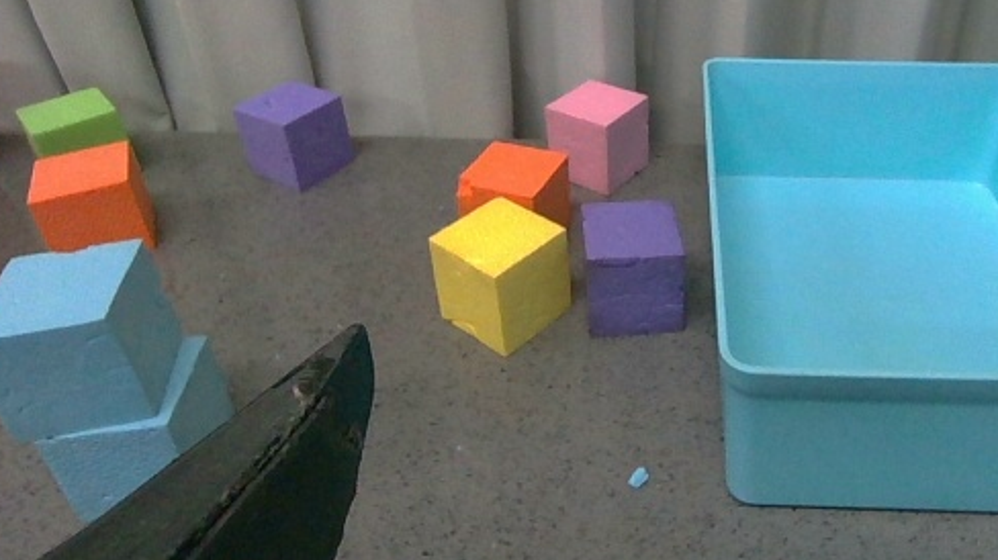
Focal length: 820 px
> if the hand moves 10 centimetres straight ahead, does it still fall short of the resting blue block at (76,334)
Yes.
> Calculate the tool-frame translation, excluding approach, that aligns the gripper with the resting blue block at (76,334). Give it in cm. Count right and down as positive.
[-23, 16]
